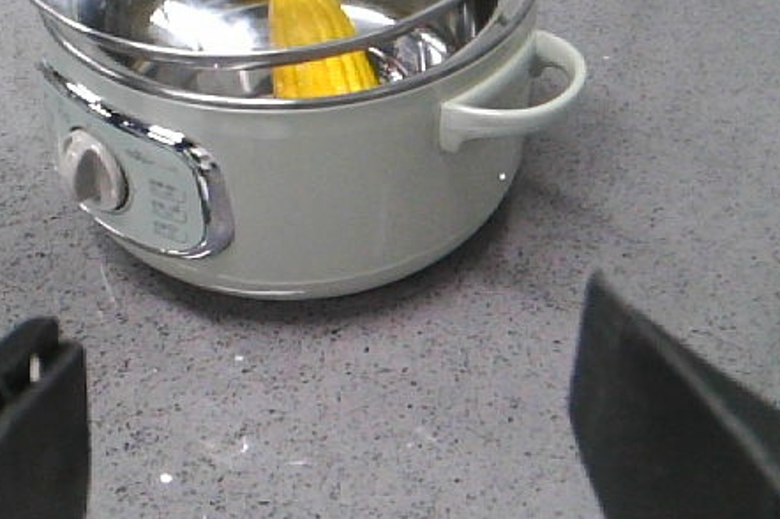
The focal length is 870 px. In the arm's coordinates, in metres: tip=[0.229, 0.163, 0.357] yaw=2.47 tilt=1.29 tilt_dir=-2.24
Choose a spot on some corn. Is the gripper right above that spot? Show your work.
Corn: at (306, 13)
Where the gripper would land: below the picture
Error right in the picture ≈ -0.010 m
Error up in the picture ≈ 0.329 m
Picture right, in the arm's axes = (cos(yaw), sin(yaw)) = (cos(2.47), sin(2.47)) = (-0.783, 0.622)
Picture up, in the arm's axes = (-sin(yaw), cos(yaw)) = (-0.622, -0.783)
Move = error right * picture right + error up * picture up = -0.010 * (-0.783, 0.622) + 0.329 * (-0.622, -0.783) = (-0.197, -0.264) m
Goal = tip + move = (0.229, 0.163) + (-0.197, -0.264) = (0.032, -0.101) m
Length of the move = sqrt((-0.197)^2 + (-0.264)^2) = 0.329 m
Lined up (within 0.02 m)? 0.329 >= 0.02, so no
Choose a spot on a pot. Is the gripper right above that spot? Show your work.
Pot: at (247, 191)
Where the gripper would land: below the picture
Error right in the picture ≈ -0.035 m
Error up in the picture ≈ 0.197 m
Picture right, in the arm's axes = (cos(yaw), sin(yaw)) = (cos(2.47), sin(2.47)) = (-0.783, 0.622)
Picture up, in the arm's axes = (-sin(yaw), cos(yaw)) = (-0.622, -0.783)
Move = error right * picture right + error up * picture up = -0.035 * (-0.783, 0.622) + 0.197 * (-0.622, -0.783) = (-0.095, -0.176) m
Goal = tip + move = (0.229, 0.163) + (-0.095, -0.176) = (0.134, -0.013) m
Length of the move = sqrt((-0.095)^2 + (-0.176)^2) = 0.200 m
Lined up (within 0.02 m)? 0.200 >= 0.02, so no
